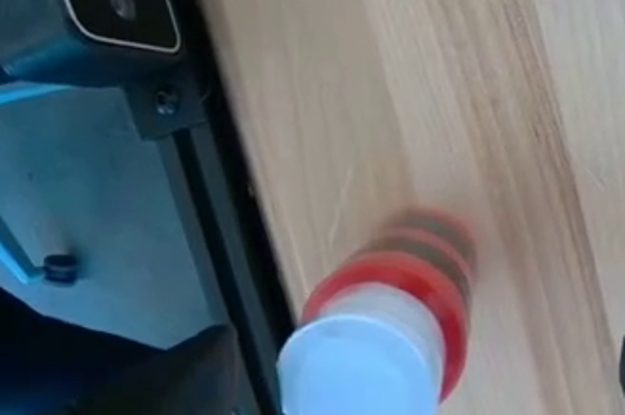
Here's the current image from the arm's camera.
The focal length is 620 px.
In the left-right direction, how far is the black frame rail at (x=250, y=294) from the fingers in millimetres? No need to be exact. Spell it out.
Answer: left fifty-three millimetres
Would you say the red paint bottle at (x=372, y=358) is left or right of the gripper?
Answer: left
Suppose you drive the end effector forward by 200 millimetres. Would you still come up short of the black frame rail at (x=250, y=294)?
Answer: no
